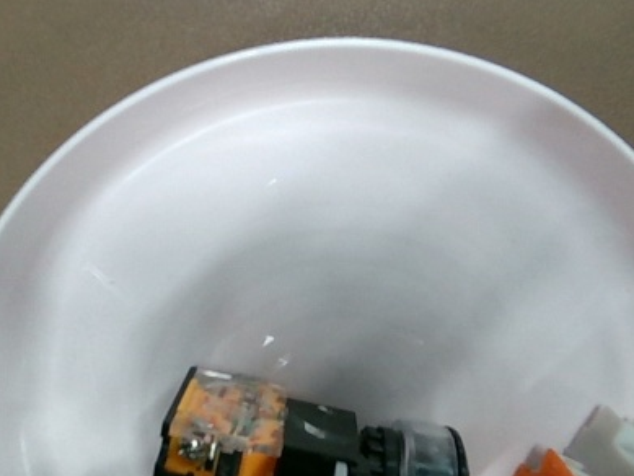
Please report the distance between the lens and the surface at (284, 171). Answer in a sentence. Answer: Seen from the camera, the surface at (284, 171) lies at a depth of 14.6 cm.
Calculate the distance from the surface at (281, 356) to the pink plate at (279, 144). Answer in a sentence. Answer: The distance separating the surface at (281, 356) and the pink plate at (279, 144) is roughly 5.1 cm.
What depth does the camera see the surface at (238, 162) at? Answer in a sentence. Answer: In this image, the depth of the surface at (238, 162) is roughly 14.5 cm.
Estimate the distance between the camera and the pink plate at (279, 144). Answer in a sentence. Answer: From the look of it, the pink plate at (279, 144) is 14.4 cm from the camera.
